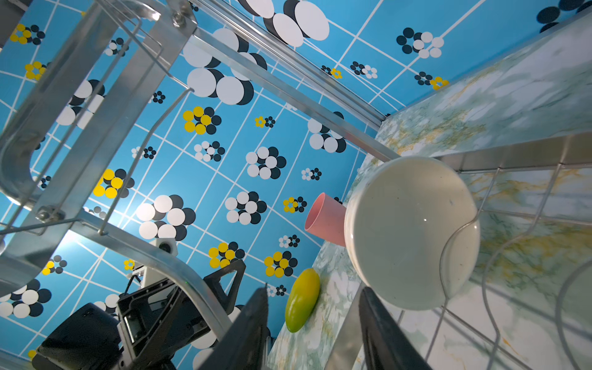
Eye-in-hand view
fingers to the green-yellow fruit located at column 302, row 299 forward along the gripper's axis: 22.4 cm
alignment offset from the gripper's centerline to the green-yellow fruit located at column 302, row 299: left 1.2 cm, down 31.6 cm
